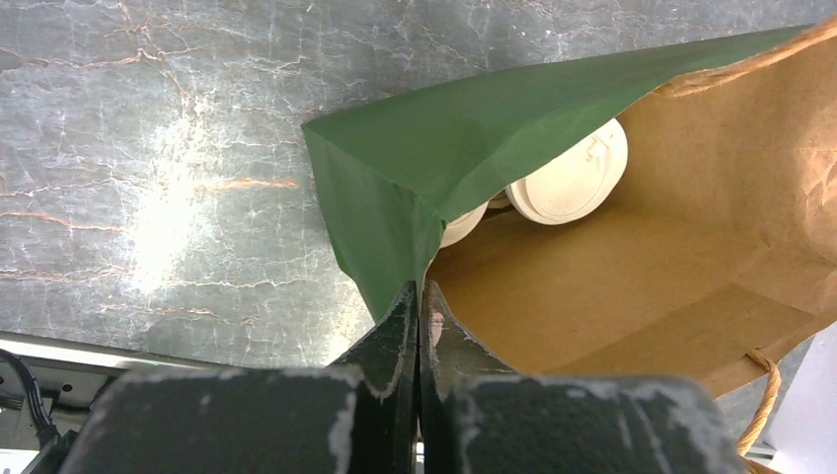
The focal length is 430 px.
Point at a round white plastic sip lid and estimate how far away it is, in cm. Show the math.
Position in the image: (565, 190)
Endpoints: (524, 215), (627, 149)
Apparent span = √((627 − 524)² + (215 − 149)²) = 122 px
Physical span ≈ 7.7 cm
Depth = focal length × physical span / apparent span = 430 × 7.7 / 122 = 27.1 cm
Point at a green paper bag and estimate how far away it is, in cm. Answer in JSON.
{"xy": [687, 278], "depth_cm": 21.8}
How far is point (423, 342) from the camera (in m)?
0.094
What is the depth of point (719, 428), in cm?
3.1
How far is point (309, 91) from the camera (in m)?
0.333
